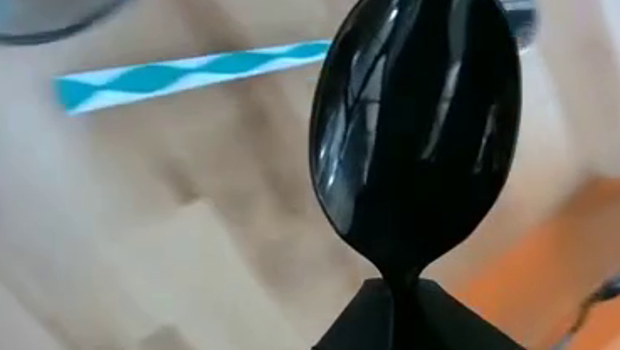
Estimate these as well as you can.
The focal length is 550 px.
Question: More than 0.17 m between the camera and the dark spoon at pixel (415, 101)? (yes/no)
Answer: No.

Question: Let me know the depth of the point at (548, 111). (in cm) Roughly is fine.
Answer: 28 cm.

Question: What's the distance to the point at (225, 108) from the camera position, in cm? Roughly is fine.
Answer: 24 cm.

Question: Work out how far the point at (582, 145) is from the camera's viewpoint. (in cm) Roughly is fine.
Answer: 29 cm.

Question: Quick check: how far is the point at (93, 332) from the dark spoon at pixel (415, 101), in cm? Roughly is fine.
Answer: 22 cm.

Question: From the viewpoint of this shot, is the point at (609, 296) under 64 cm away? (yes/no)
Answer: Yes.

